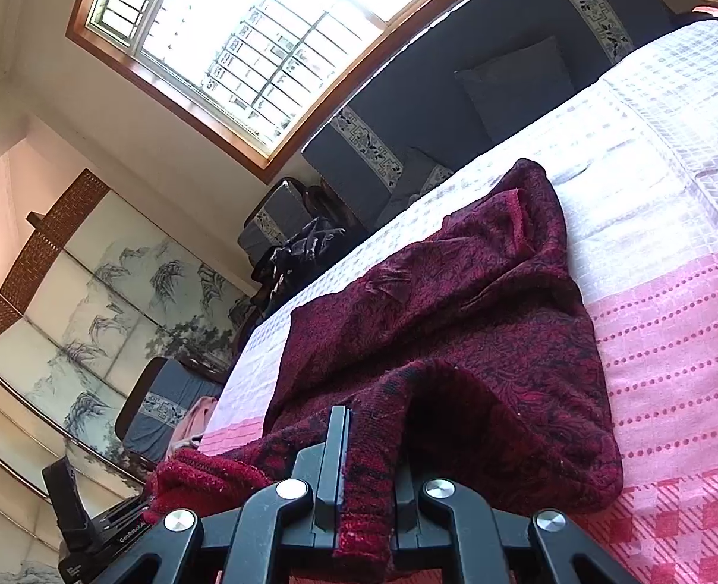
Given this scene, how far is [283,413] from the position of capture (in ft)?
1.466

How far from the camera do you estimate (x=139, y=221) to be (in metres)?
1.968

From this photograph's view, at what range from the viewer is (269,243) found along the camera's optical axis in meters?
1.855

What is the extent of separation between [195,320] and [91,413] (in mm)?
858

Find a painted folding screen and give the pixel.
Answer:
(40, 366)

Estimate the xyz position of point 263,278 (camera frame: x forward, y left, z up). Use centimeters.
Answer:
(183.2, 48.5, 7.2)

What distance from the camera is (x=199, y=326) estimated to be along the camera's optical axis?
6.812 ft

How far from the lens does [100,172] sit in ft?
6.051

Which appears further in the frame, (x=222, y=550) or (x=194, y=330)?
(x=194, y=330)

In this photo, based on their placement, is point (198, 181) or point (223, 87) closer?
point (223, 87)

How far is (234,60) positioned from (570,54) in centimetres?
157.3

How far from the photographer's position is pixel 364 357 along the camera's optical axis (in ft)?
1.223

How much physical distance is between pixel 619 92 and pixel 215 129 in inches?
71.71

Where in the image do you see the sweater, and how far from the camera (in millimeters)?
[456,325], 299 millimeters

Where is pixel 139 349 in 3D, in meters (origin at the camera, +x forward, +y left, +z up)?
(1.857, 1.289, -0.312)

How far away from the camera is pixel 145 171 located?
1.938m

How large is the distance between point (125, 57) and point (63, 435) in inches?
80.39

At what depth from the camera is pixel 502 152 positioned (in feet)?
1.585

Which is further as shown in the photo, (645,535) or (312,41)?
(312,41)
